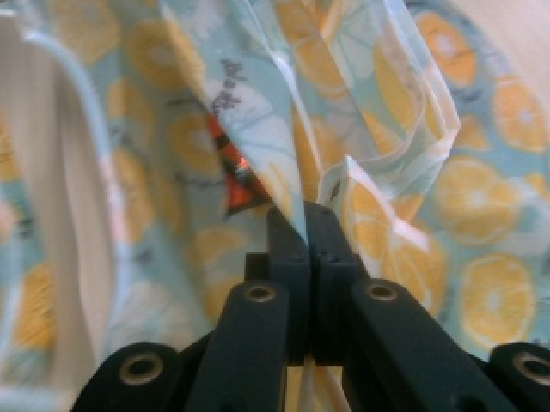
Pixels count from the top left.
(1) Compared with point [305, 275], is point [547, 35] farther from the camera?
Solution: yes
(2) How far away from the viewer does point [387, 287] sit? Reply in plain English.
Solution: Looks like 71 mm.
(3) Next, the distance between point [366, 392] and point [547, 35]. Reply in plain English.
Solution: Around 412 mm, point to point.
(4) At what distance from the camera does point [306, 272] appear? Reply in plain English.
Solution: Somewhere near 76 mm.
